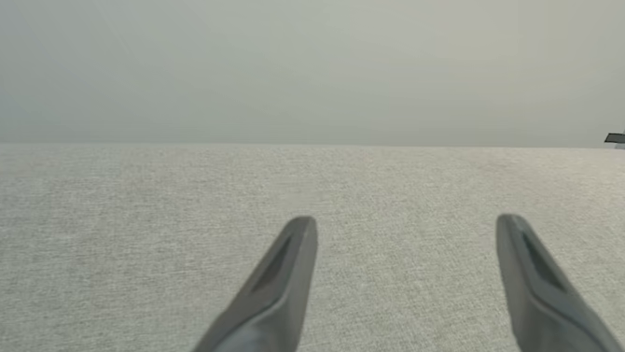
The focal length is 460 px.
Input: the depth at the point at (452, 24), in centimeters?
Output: Estimated at 60.5 cm.
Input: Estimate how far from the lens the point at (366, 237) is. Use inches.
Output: About 11.4 in.
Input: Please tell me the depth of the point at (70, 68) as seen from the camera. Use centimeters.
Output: The point at (70, 68) sits about 55.7 cm away.
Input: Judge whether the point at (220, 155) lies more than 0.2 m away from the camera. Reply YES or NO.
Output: YES
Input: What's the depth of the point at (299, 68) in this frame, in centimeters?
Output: Around 60.2 cm.
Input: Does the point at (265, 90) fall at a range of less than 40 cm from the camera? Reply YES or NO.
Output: NO
